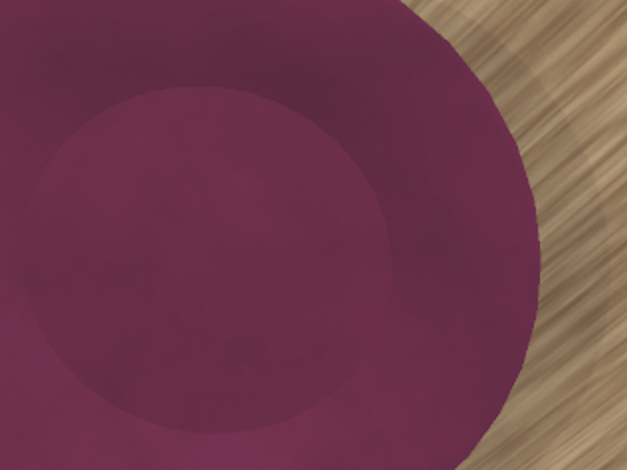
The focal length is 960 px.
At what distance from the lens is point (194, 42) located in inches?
13.20

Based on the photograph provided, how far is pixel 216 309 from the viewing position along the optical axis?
374 mm

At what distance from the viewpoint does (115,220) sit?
363 millimetres

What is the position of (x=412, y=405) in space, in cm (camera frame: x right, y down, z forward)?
(3.9, 6.7, 37.6)

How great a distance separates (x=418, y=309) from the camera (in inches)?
14.48

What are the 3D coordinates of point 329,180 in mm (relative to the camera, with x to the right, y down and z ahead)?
(6, -20, 356)

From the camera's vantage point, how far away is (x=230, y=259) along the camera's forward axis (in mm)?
367

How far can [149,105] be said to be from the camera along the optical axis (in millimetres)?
348

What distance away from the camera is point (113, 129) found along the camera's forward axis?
35.1 cm

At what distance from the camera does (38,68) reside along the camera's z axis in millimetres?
337
